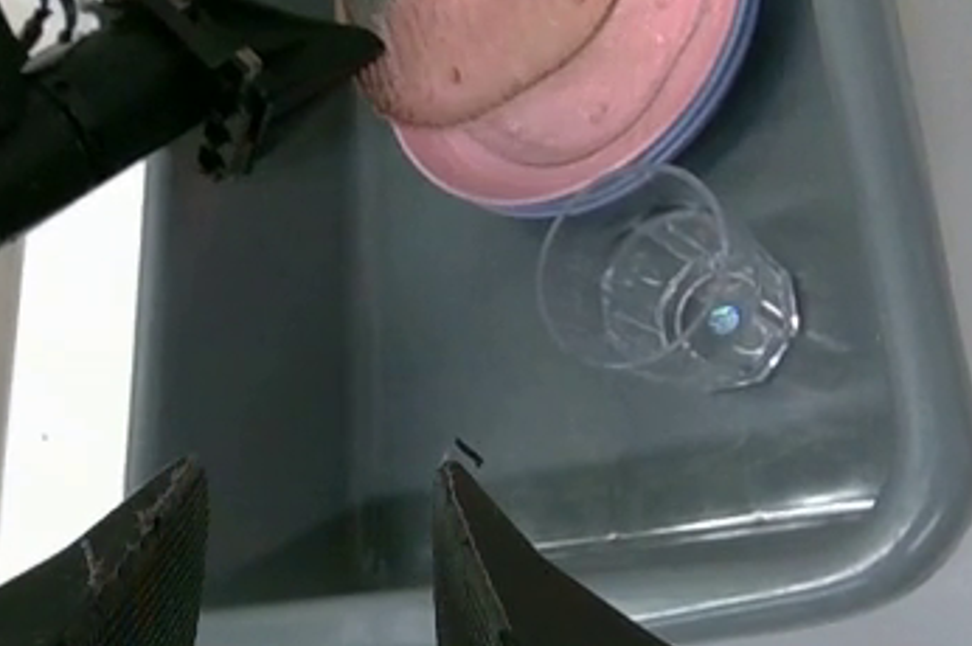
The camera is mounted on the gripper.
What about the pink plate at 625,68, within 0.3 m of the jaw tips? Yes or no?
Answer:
no
